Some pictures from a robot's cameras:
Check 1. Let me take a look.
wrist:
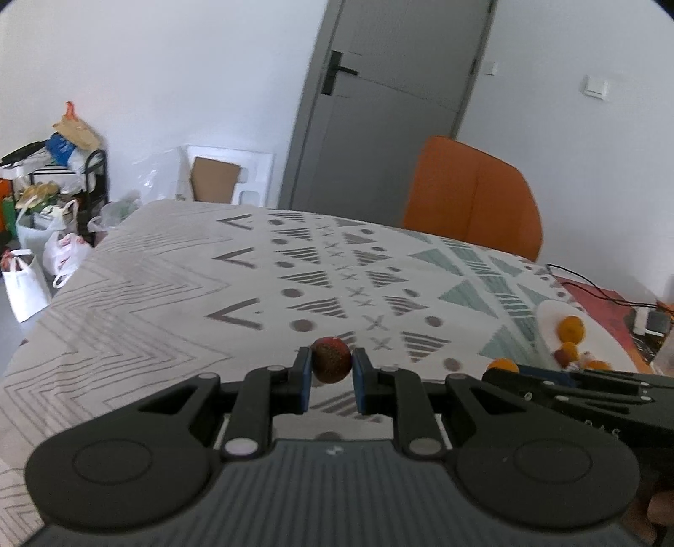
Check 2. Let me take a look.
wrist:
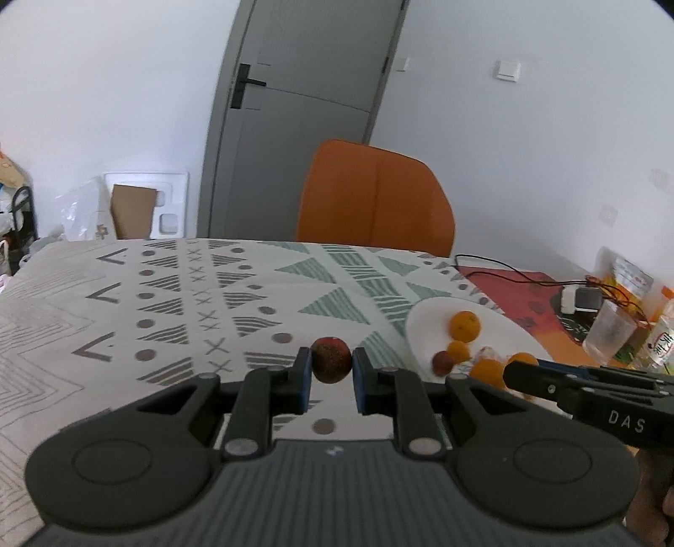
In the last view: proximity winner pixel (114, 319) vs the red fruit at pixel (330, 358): the red fruit at pixel (330, 358)
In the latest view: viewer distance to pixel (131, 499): 1.5 inches
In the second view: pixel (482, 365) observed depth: 10.5 inches
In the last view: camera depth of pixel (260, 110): 53.0 inches
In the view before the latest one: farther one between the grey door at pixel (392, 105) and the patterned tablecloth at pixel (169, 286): the grey door
